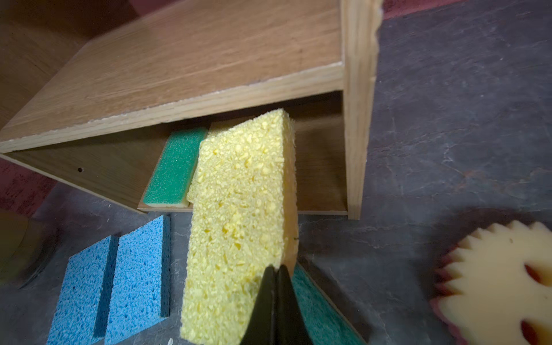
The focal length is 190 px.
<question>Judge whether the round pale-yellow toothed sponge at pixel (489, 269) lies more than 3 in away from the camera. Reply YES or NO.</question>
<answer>YES</answer>
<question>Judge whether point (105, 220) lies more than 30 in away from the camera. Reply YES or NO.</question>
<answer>NO</answer>
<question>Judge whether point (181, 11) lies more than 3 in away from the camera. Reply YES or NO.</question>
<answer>YES</answer>
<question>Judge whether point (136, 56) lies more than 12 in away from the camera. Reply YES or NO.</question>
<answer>NO</answer>
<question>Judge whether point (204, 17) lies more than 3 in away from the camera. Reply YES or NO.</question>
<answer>YES</answer>
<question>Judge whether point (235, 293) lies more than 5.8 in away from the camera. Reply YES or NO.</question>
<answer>NO</answer>
